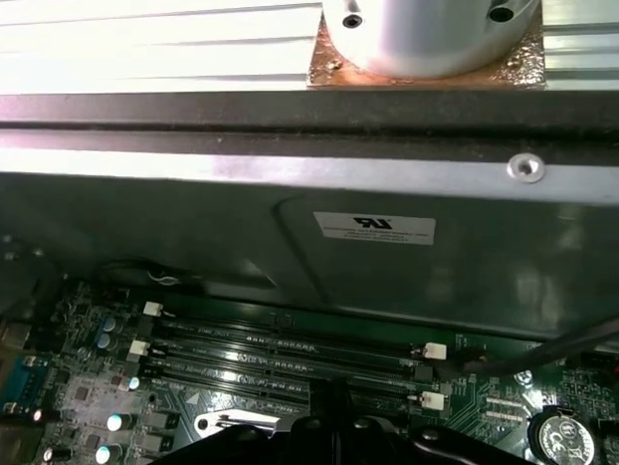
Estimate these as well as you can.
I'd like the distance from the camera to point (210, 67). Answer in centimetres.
31.1cm
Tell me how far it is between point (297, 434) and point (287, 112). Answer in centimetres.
8.2cm
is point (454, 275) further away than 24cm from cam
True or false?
false
